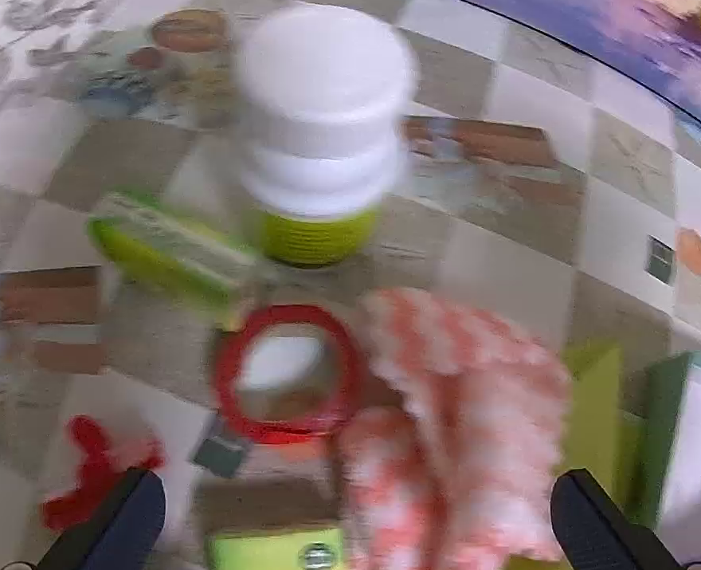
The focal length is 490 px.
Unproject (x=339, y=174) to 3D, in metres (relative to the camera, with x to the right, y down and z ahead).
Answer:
(-0.003, -0.032, 0.140)

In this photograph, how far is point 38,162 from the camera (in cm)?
21.6

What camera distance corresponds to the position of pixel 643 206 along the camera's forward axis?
0.801 ft

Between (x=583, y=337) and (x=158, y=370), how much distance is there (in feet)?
0.626

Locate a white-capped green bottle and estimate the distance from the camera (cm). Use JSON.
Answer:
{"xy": [320, 124], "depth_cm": 11.7}

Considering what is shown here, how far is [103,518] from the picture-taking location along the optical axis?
0.257 feet

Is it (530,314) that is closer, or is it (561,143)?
(530,314)

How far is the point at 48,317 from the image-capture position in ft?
0.618

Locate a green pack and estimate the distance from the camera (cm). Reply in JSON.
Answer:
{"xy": [169, 252], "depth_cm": 15.6}

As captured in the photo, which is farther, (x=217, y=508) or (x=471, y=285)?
(x=471, y=285)

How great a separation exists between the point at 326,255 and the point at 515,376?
8.1cm

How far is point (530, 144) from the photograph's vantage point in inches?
9.79

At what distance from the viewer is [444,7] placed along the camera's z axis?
287mm

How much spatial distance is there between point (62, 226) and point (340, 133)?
0.159m

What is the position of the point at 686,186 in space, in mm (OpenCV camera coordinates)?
(214, -69, 256)

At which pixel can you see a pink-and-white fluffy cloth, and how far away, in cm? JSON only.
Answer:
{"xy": [460, 427], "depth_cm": 14.7}

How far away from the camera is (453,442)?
5.70 inches

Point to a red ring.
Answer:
(288, 375)

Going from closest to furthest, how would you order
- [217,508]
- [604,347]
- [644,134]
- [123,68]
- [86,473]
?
[86,473] → [217,508] → [604,347] → [123,68] → [644,134]

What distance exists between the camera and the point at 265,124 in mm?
122

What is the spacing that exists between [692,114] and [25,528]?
47.2 cm
